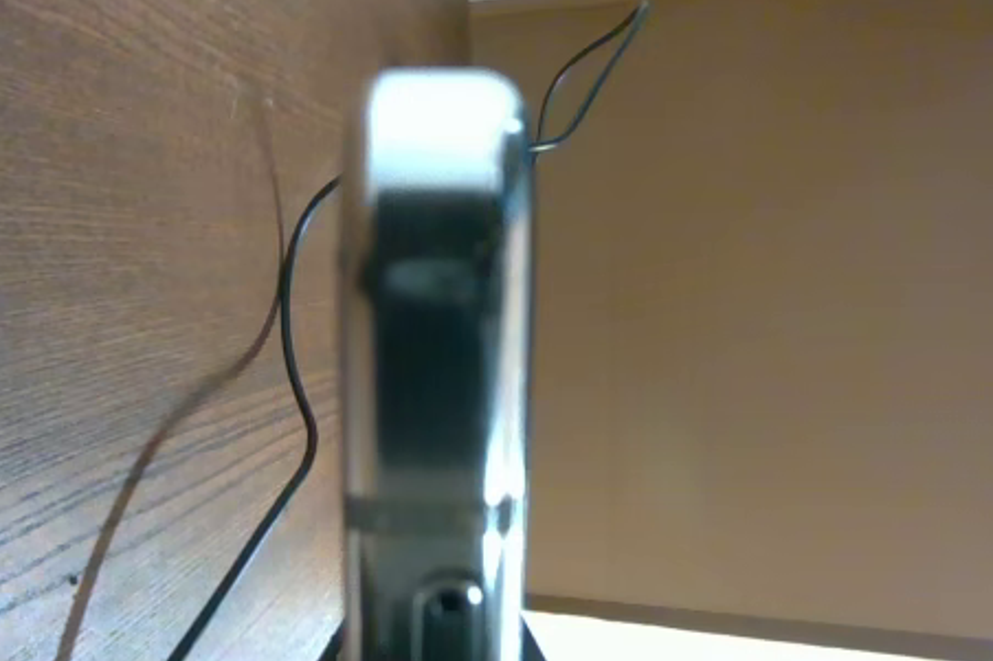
[INFO] fingertip line-up move for the phone seen at (x=436, y=220): left: 0.0 centimetres, up: 5.7 centimetres
